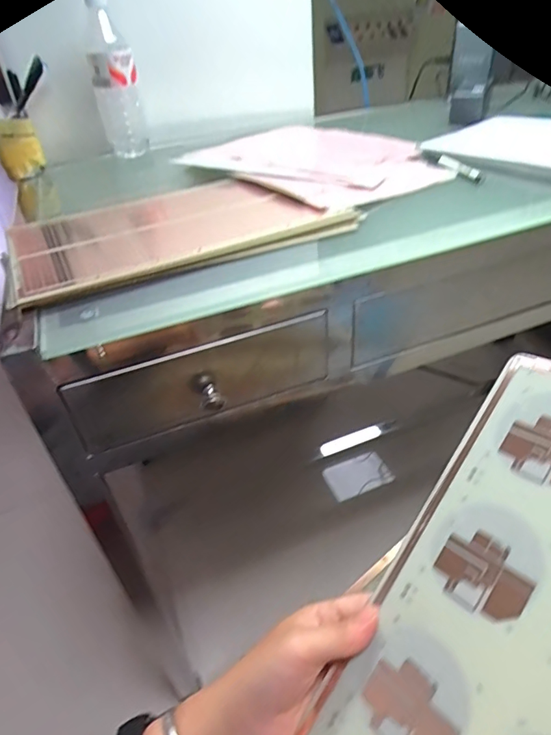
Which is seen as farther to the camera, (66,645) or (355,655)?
(66,645)

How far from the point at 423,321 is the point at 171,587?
2.476ft

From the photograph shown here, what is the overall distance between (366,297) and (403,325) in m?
0.068

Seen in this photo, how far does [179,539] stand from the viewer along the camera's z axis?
95.9 centimetres

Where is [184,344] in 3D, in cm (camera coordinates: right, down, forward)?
(-8.0, -2.1, 41.7)

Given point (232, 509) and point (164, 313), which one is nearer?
point (164, 313)

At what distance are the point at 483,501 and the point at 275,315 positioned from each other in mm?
232

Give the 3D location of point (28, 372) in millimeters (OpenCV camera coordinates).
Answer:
(-196, 4, 379)

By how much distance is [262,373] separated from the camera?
18.70 inches

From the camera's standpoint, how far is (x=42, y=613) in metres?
1.162

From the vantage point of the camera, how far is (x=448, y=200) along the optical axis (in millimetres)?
542

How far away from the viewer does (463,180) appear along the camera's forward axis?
22.97 inches

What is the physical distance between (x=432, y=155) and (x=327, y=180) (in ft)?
0.616

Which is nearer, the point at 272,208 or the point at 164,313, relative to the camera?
the point at 164,313

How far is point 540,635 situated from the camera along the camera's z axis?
258 millimetres

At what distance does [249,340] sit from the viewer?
1.463ft

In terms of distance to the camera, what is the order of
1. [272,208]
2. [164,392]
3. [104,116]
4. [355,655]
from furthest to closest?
[104,116] → [272,208] → [164,392] → [355,655]

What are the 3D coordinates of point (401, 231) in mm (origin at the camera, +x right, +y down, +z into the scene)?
(132, -141, 493)

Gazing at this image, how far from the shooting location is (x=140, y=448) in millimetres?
474

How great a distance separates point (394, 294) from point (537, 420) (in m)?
0.208

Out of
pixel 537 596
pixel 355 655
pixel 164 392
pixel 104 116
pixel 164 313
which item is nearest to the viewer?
pixel 537 596

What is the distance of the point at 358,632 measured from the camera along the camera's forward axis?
299 mm

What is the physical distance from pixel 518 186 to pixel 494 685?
1.667 feet
